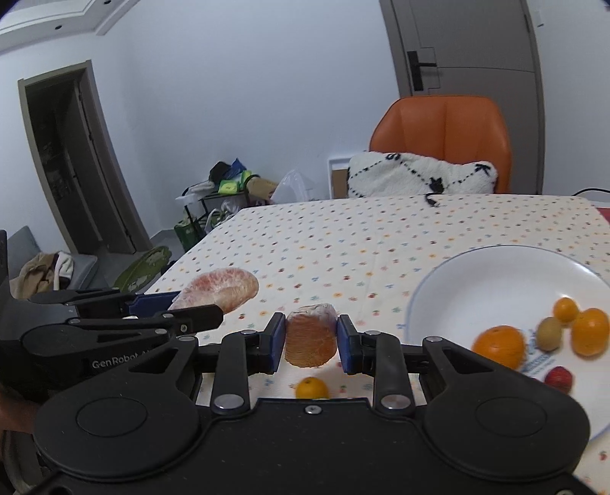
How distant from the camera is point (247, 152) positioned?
6.151 feet

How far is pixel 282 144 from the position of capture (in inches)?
69.69

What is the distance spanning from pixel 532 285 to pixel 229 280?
0.902 feet

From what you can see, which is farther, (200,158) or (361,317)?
(200,158)

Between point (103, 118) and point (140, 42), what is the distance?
0.78 meters

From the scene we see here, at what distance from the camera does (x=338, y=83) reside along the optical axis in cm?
145.2

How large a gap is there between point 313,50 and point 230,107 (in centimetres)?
69.7

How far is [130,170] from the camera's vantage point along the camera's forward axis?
2226 millimetres

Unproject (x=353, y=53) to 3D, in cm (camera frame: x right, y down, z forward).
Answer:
(23.1, -112.7, 132.1)

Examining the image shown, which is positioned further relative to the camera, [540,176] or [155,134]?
[155,134]

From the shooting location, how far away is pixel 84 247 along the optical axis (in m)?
2.87

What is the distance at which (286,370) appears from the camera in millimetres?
227

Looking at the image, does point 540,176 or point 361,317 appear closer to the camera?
point 361,317

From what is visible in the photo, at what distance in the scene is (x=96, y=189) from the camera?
89.13 inches

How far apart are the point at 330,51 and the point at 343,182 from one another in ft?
2.67

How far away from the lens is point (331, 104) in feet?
5.04

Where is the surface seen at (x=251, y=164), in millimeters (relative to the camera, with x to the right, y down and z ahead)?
(-435, -620, 1915)

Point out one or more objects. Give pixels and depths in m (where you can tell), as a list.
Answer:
- red fruit (558, 377)
- smaller pomelo segment (310, 335): 0.135 m
- kiwi (548, 333): 0.155 m
- white bowl (495, 274): 0.232 m
- small orange (312, 388): 0.185 m
